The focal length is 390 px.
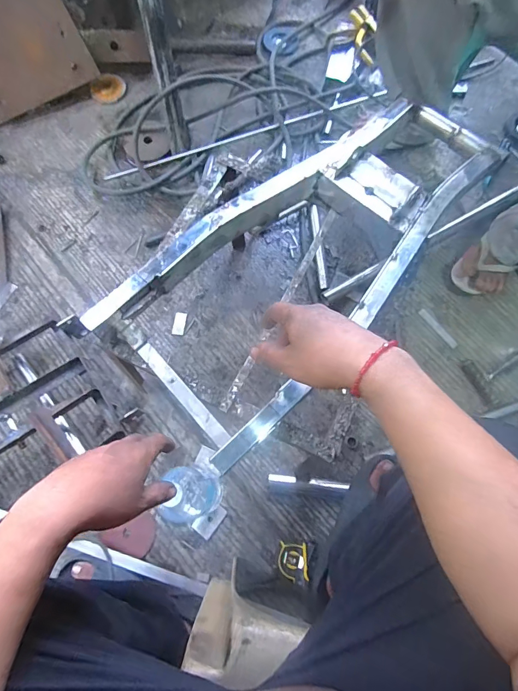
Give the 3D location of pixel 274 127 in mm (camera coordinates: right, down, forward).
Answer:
(41, -555, 996)

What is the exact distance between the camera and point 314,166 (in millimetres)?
583

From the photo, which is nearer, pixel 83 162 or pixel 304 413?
pixel 304 413

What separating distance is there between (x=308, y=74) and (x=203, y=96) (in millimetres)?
300

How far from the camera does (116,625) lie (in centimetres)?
50.7

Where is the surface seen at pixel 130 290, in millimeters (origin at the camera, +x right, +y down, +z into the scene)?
(-168, -73, 522)

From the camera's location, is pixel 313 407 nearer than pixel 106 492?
No

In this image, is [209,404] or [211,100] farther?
[211,100]

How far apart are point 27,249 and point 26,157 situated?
0.908 feet

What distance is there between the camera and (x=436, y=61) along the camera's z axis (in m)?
0.748

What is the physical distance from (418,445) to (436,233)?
2.605 feet

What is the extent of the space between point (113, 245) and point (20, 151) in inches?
15.54

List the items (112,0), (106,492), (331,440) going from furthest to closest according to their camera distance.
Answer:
(112,0)
(331,440)
(106,492)

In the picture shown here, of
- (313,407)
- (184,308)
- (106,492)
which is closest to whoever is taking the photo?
(106,492)

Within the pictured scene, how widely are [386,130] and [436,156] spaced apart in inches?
18.68

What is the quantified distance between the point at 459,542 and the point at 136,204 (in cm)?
95.5

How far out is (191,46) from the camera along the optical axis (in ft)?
3.603

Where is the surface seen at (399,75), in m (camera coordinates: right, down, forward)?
(0.285, -0.545, 0.785)

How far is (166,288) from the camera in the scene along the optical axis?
0.556 m

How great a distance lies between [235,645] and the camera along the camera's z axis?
18.53 inches

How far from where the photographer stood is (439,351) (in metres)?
0.837

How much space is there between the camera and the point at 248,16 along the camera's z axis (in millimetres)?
1129

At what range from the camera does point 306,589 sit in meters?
0.681
